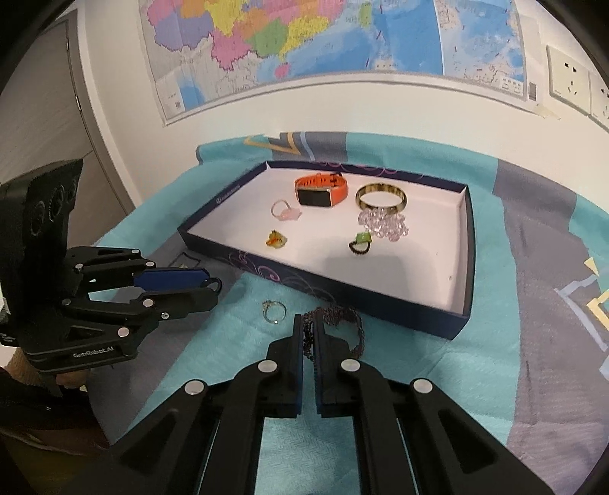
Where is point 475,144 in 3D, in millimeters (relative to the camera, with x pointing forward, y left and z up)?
(252, -260, 182)

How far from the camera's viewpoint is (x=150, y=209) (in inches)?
15.55

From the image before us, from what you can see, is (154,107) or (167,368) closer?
(167,368)

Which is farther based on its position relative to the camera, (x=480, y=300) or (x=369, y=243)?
(x=369, y=243)

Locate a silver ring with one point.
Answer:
(274, 311)

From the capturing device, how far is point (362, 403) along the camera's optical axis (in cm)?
6.1

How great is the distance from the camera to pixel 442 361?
0.421 ft

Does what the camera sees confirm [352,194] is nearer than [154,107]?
Yes

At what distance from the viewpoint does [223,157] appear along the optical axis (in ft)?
1.697

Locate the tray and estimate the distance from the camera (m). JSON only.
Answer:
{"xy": [466, 305], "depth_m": 0.126}

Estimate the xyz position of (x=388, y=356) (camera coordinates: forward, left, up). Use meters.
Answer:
(0.142, -0.056, -0.063)

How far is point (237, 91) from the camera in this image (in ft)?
1.290

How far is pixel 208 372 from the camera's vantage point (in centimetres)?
15.3

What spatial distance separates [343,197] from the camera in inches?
10.74

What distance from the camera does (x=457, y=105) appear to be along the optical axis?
22.9 cm

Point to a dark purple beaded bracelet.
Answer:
(343, 324)

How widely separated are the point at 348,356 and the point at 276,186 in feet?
0.973

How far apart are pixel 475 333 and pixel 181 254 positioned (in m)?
0.315

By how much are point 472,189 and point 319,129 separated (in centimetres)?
28.6

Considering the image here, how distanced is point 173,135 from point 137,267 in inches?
27.46
